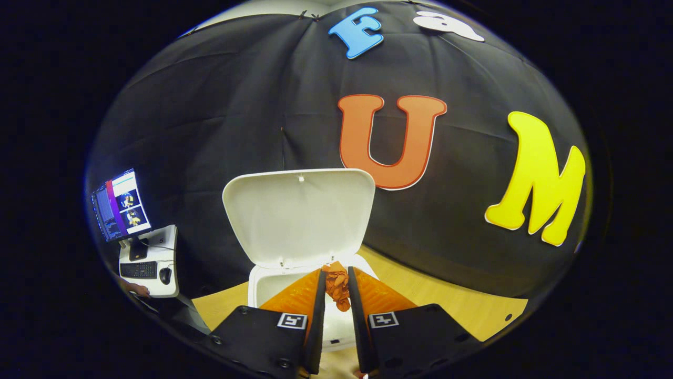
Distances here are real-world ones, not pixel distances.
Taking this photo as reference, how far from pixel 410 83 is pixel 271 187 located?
45.5 cm

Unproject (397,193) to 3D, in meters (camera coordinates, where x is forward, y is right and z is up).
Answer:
(0.467, 0.168, 0.007)

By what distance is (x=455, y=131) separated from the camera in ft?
0.989

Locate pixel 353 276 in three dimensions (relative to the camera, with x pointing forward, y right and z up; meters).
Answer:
(0.126, 0.012, -0.075)

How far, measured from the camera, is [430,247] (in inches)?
17.15

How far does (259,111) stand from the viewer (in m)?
0.625

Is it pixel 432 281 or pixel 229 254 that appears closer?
pixel 432 281

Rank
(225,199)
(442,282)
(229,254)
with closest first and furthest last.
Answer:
1. (225,199)
2. (442,282)
3. (229,254)

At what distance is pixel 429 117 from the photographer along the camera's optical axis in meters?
0.339

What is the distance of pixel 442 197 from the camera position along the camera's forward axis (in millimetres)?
371

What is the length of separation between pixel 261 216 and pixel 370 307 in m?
0.173

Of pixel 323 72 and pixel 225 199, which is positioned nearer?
pixel 225 199

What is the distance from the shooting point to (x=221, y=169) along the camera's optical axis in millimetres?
620

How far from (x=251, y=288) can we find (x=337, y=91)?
69.2cm

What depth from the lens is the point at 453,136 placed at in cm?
30.9

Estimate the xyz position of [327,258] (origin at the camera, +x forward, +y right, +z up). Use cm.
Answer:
(29.0, -2.1, -12.9)

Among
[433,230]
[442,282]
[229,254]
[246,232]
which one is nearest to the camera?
[246,232]

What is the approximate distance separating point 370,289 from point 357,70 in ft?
2.138

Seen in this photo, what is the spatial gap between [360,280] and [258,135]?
784 millimetres

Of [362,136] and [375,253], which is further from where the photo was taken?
[375,253]

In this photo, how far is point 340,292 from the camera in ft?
0.412

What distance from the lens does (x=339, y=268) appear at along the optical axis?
0.476 ft

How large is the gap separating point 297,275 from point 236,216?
0.582 ft
